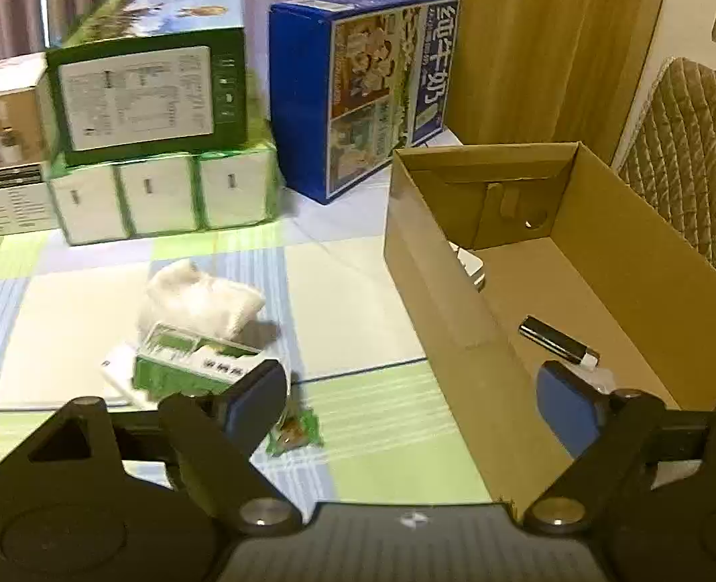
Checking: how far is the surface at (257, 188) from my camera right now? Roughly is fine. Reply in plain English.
Roughly 52 centimetres.
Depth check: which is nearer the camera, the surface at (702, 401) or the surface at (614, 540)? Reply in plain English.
The surface at (614, 540) sits closer.
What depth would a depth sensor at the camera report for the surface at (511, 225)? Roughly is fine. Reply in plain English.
Maybe 53 centimetres.
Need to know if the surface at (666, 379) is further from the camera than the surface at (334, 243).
no
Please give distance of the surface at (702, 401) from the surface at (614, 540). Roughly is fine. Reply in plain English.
41 centimetres or so.
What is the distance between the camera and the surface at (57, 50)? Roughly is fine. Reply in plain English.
36 centimetres.
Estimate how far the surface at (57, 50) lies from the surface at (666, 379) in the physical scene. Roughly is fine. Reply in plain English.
Just about 65 centimetres.
